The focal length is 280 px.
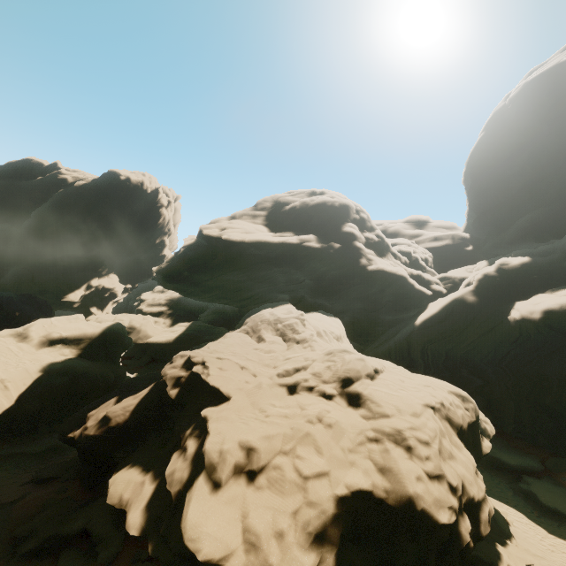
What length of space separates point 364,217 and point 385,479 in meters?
35.5

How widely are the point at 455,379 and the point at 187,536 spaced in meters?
27.9

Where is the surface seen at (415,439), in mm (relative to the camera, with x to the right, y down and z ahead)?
(4686, 5564, 10031)

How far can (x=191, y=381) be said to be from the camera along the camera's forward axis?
13.5 metres

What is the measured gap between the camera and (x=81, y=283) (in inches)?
1758

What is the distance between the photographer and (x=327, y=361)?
14.1 m

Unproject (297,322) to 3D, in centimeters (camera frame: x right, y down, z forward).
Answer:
(96, 258, 1858)

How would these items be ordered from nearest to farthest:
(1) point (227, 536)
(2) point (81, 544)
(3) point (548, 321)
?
(1) point (227, 536) < (2) point (81, 544) < (3) point (548, 321)

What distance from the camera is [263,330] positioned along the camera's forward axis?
59.7ft

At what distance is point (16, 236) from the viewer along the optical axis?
44969mm

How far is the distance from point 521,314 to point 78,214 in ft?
196

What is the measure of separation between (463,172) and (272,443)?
240ft

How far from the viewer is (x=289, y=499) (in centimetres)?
816

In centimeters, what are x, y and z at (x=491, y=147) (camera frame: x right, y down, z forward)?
(4057, -2644, 5512)

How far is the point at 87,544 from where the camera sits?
10.1m

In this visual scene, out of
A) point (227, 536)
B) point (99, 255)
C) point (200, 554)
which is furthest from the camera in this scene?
point (99, 255)

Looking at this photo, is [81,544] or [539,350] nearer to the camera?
[81,544]

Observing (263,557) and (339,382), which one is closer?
(263,557)

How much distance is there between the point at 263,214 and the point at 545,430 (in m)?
31.9

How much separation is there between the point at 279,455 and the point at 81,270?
1898 inches

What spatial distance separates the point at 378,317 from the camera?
3847cm

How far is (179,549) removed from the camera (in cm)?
711
